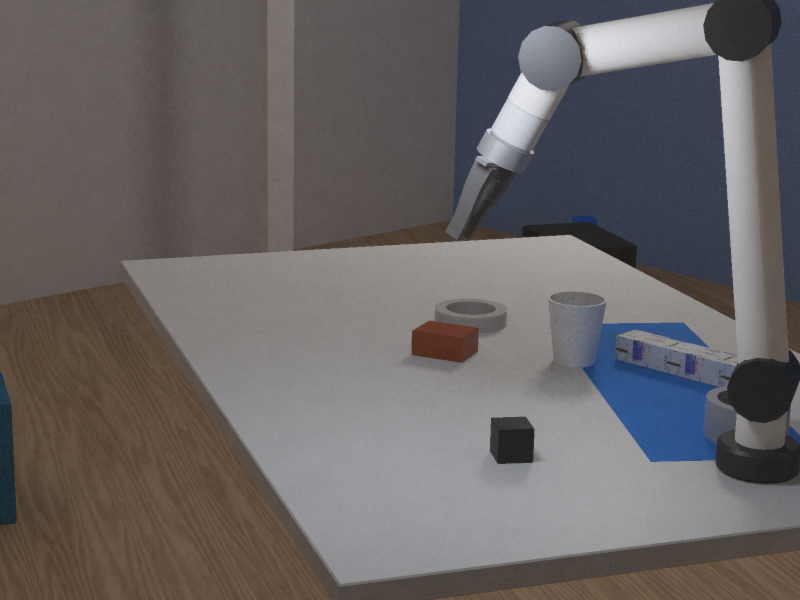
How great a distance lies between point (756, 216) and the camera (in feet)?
5.662

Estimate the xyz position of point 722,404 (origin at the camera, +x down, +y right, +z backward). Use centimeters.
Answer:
(12.7, 39.1, -189.8)

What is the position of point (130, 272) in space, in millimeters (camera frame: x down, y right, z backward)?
(-46, -455, -2643)

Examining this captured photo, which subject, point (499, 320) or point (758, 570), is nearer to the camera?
point (499, 320)

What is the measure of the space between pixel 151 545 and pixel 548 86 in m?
1.932

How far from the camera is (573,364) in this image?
2184mm

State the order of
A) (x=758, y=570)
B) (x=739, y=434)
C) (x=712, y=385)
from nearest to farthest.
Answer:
1. (x=739, y=434)
2. (x=712, y=385)
3. (x=758, y=570)

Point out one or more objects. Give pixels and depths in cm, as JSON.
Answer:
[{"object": "box", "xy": [445, 341], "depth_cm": 219.8}, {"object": "cup", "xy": [575, 326], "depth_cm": 216.1}]

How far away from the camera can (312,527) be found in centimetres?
163.7

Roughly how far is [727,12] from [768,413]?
1.471 feet

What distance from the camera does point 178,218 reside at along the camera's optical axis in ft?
18.524

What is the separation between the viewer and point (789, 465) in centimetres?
178.0

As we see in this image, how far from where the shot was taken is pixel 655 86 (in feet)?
18.881

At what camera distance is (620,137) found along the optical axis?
5913 millimetres

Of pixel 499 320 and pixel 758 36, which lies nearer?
pixel 758 36

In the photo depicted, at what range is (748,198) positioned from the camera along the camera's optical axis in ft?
5.654

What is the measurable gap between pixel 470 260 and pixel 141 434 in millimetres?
1566

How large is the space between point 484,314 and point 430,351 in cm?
17.0
